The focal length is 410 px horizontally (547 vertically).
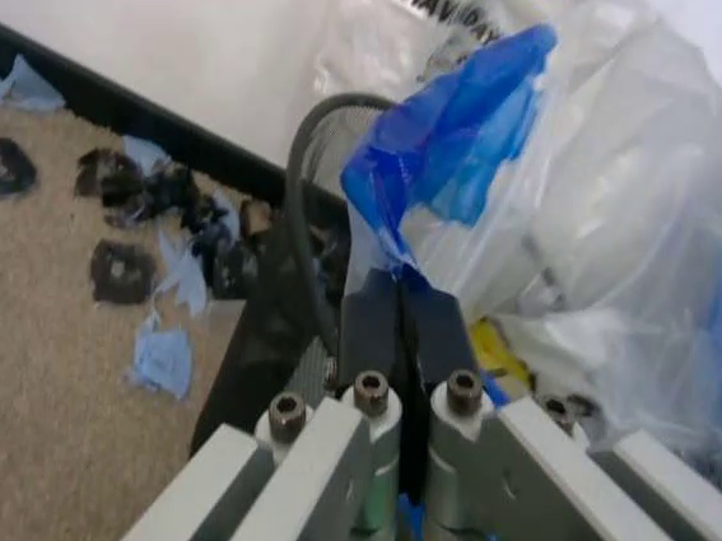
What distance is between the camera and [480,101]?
105 mm

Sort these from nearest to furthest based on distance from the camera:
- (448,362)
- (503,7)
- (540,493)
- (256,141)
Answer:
(540,493) → (448,362) → (503,7) → (256,141)

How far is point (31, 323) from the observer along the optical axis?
13.86 inches

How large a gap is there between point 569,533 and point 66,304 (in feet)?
1.42

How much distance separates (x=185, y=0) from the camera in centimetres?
42.0

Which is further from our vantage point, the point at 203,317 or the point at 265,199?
the point at 265,199

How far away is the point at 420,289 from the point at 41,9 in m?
0.49

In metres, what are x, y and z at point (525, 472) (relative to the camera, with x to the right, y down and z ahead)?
(0.027, 0.025, 0.068)

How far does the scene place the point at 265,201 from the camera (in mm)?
559

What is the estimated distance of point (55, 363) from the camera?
1.144 ft

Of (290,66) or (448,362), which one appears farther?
(290,66)

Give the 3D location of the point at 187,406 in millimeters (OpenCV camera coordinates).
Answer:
(-162, 96, 383)

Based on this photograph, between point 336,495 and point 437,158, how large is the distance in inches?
2.60

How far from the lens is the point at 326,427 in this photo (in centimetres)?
7.3

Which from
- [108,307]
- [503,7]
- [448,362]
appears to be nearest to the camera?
[448,362]

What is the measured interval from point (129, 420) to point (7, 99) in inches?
11.62

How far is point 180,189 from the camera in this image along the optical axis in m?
0.49

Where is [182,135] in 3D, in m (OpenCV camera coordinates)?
(-0.213, -0.121, 0.493)

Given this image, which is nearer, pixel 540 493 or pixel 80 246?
pixel 540 493

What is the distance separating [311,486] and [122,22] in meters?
0.48

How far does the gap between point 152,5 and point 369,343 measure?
0.44 meters

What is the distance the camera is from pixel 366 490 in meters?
0.08

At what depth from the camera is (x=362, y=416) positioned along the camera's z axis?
7.5cm
